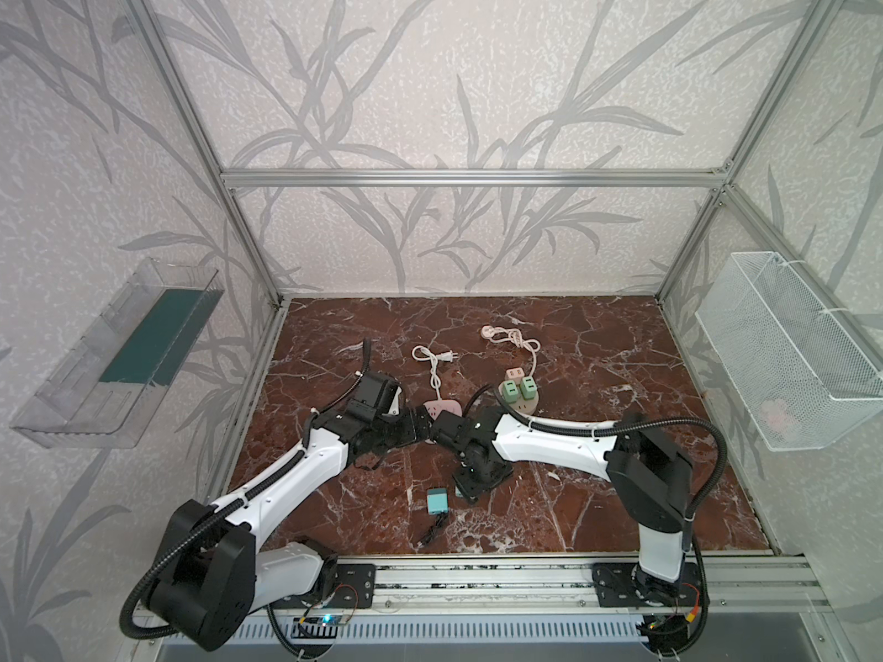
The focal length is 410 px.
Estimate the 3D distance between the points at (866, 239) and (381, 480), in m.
0.986
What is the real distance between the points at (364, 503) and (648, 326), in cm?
90.0
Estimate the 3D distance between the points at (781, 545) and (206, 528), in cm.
105.2
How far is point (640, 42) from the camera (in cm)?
78.2
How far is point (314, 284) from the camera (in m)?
1.249
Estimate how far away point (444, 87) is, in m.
0.841
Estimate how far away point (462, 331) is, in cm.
116.0
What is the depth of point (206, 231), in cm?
95.1
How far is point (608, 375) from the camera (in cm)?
107.0
